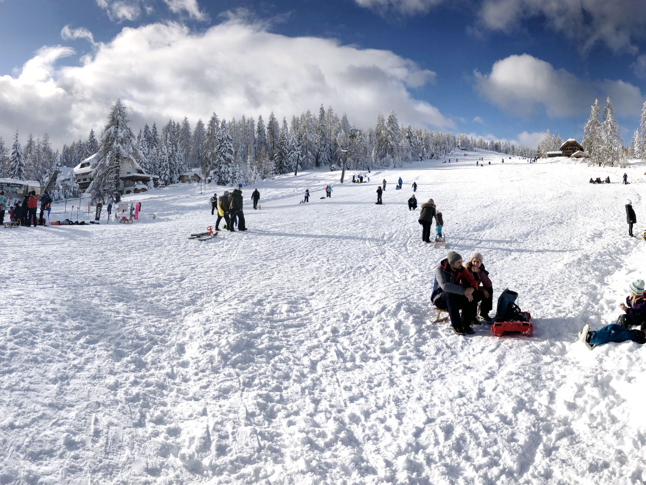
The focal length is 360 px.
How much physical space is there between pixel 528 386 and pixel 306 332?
3.30 metres

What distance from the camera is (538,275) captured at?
9.68 m

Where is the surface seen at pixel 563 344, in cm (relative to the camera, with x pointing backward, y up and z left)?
(-545, -154, -362)

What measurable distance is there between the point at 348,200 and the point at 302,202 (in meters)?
3.68

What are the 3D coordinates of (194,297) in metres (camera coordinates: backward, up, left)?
(-7.37, -1.13, 2.62)

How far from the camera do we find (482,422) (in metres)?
4.01

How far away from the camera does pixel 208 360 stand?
505cm

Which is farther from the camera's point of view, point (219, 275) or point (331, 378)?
point (219, 275)

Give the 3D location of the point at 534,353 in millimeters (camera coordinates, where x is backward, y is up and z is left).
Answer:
(-5344, -1642, -3124)

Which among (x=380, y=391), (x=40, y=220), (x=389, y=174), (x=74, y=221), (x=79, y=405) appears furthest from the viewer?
(x=389, y=174)

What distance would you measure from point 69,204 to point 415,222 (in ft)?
141

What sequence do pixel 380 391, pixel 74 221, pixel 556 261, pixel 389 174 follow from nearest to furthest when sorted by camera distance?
pixel 380 391
pixel 556 261
pixel 74 221
pixel 389 174

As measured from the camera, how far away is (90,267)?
8688 mm

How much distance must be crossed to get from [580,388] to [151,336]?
19.2ft

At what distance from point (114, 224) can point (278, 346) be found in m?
16.6

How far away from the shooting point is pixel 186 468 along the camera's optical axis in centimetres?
333

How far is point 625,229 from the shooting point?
16.0 metres

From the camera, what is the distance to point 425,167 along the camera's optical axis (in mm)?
72875

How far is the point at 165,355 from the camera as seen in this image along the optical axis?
5113 millimetres

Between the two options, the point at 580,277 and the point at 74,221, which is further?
the point at 74,221

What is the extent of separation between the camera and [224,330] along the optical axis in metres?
5.86

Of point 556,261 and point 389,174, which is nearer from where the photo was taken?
point 556,261

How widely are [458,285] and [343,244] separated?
7.50 m
